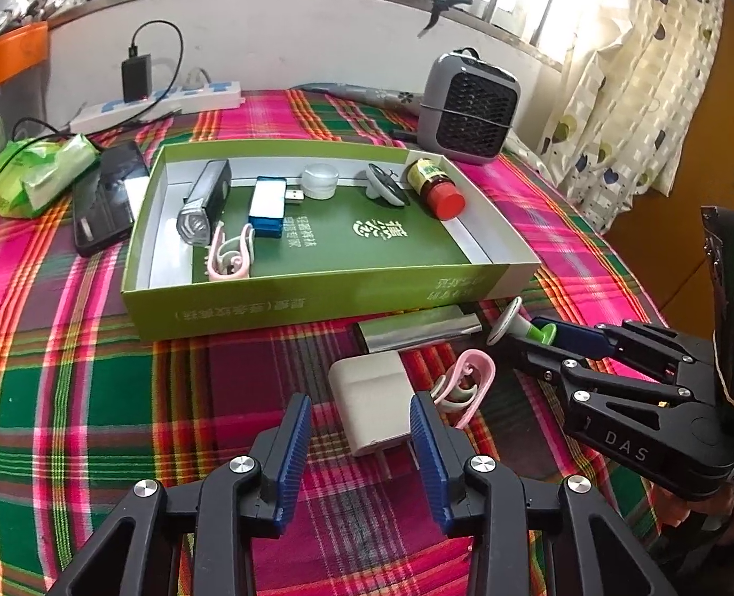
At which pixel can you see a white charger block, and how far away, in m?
(373, 399), 0.131 m

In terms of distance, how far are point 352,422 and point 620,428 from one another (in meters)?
0.106

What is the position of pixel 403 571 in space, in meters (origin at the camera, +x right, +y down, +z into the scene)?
(0.016, 0.110, 0.099)

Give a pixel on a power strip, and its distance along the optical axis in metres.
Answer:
(165, 106), 0.319 metres

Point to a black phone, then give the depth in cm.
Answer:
[103, 205], 18.5 cm

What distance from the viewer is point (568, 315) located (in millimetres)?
228

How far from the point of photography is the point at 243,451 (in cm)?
12.0

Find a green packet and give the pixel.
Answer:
[39, 175]

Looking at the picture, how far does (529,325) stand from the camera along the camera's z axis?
0.568ft

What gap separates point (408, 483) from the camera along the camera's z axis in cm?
12.6

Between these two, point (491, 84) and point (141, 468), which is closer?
point (141, 468)

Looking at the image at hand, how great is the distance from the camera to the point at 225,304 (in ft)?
0.427

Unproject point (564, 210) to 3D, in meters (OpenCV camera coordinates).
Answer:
(0.267, -0.121, 0.377)

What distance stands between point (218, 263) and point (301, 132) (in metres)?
0.244

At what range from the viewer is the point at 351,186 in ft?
0.858

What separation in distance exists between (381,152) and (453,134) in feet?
0.429

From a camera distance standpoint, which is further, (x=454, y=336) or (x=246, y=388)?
(x=454, y=336)

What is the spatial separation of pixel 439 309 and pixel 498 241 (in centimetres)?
9.3

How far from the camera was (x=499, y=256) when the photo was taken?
0.774 ft

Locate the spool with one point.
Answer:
[520,327]

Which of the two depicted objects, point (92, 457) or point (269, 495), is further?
point (92, 457)

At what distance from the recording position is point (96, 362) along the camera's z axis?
4.85 inches
